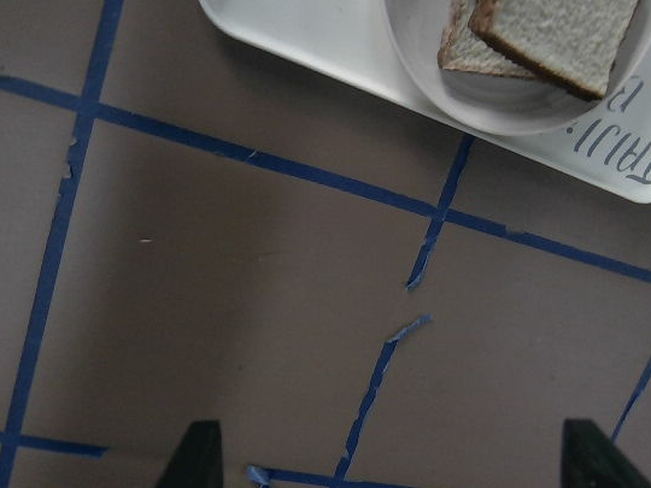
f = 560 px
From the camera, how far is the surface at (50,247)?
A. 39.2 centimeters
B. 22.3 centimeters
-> A
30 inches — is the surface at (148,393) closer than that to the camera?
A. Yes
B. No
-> A
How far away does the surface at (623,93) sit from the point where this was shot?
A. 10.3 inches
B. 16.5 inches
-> B
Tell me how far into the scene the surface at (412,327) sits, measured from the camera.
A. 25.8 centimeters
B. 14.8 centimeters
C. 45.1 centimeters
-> C
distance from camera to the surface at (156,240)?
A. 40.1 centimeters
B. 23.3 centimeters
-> A
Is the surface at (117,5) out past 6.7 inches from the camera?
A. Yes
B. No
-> A
